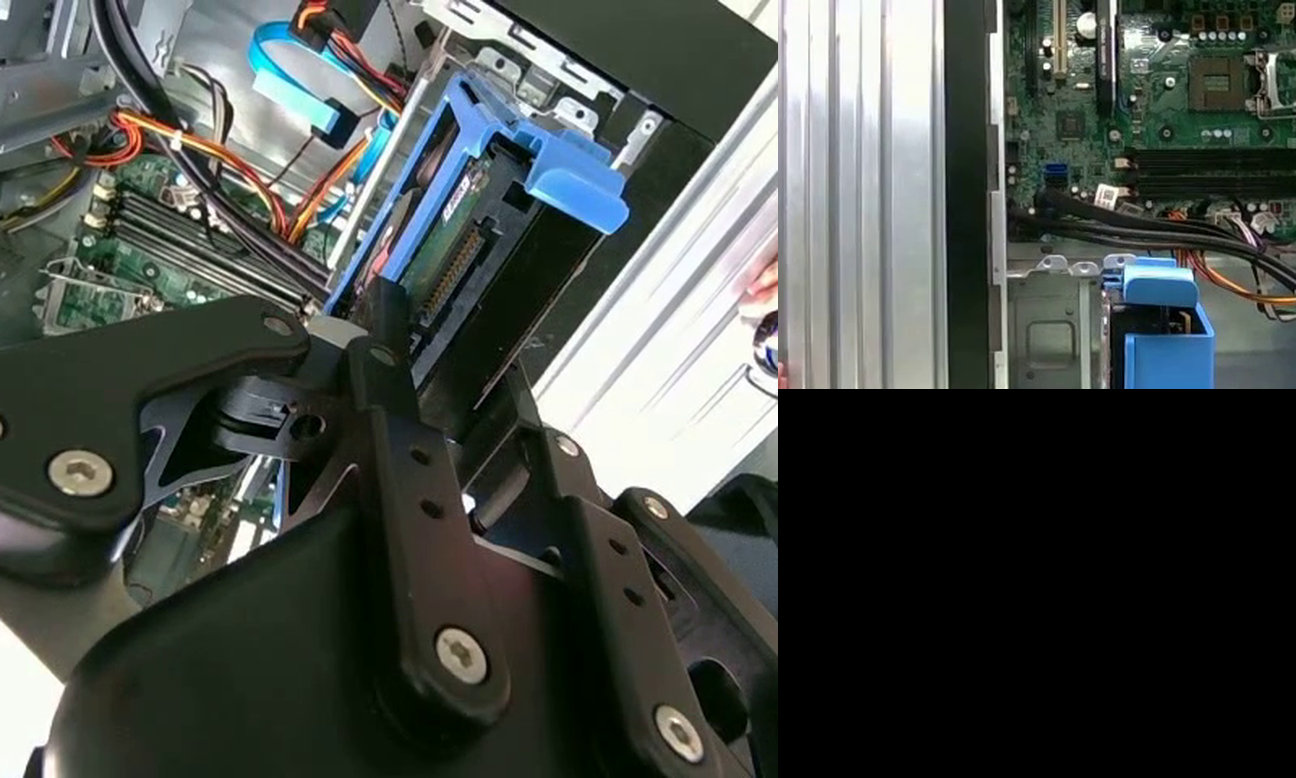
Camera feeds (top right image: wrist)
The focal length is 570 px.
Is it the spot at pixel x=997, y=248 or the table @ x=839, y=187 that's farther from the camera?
table @ x=839, y=187
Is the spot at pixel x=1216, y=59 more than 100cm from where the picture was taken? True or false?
false
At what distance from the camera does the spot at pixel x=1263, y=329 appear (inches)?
16.4
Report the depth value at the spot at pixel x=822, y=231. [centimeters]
45.7
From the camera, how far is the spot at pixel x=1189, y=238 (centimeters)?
34.6
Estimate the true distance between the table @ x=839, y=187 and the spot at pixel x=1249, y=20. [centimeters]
33.4
